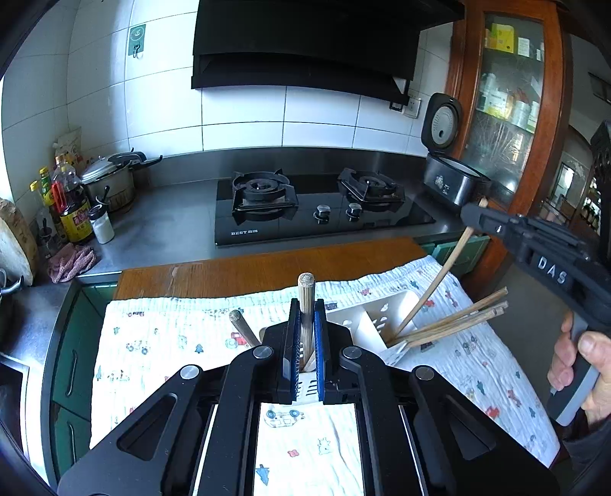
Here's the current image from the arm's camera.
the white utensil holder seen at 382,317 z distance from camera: 294mm.
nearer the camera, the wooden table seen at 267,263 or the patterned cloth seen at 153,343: The patterned cloth.
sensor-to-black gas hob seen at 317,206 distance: 706mm.
